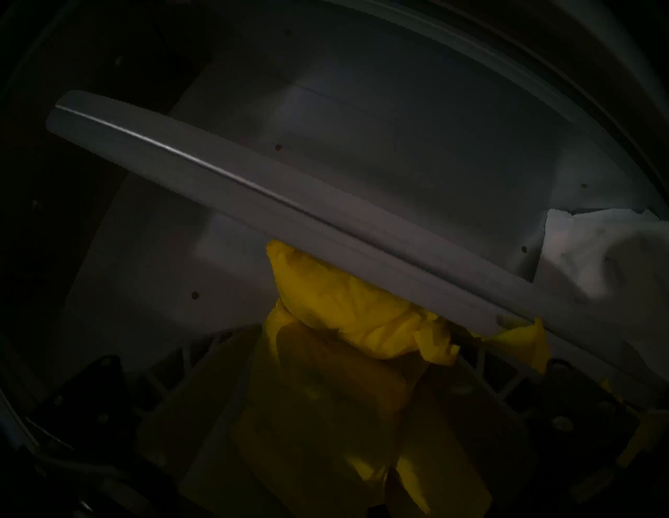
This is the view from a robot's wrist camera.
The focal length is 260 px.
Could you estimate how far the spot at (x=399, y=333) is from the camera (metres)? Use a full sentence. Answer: In this image, the depth of the spot at (x=399, y=333) is roughly 0.086 m.
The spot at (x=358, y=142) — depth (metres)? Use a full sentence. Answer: From where the picture was taken, the spot at (x=358, y=142) is about 0.179 m away.
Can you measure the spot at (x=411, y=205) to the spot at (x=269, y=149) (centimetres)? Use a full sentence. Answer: The direct distance between the spot at (x=411, y=205) and the spot at (x=269, y=149) works out to 10.8 cm.
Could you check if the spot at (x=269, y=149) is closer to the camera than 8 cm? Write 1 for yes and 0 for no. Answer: 0
